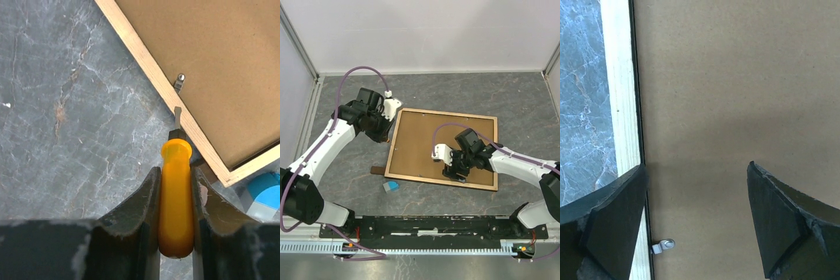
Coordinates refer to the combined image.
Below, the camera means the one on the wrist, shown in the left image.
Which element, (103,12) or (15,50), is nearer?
(103,12)

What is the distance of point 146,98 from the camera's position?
0.910 feet

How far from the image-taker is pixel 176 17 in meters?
0.238

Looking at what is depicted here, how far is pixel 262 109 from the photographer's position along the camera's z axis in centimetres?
25.3

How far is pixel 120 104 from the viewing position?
283 mm

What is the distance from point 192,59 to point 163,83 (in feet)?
0.124

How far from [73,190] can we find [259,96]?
24.6cm

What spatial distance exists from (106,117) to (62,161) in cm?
7.8

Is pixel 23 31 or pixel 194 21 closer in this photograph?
pixel 194 21

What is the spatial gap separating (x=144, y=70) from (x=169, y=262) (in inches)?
7.95

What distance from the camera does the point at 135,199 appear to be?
9.5 centimetres

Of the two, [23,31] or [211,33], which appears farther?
[23,31]

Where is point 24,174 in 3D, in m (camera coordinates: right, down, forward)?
(-0.137, 0.042, 0.329)

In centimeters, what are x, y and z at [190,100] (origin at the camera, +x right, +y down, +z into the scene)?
(5.4, -4.2, 26.1)

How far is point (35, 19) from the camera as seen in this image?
0.266 metres

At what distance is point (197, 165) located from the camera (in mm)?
285

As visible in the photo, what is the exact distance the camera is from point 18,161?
12.75 inches
